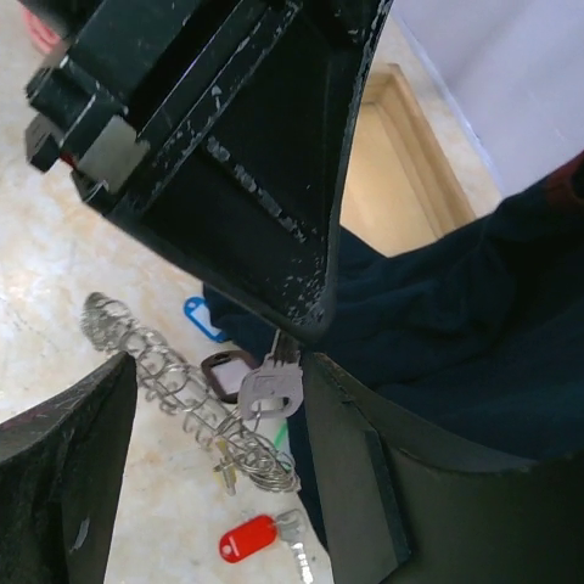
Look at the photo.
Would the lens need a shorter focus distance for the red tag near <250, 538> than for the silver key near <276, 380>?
no
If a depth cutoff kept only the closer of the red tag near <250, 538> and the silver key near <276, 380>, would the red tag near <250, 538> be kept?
no
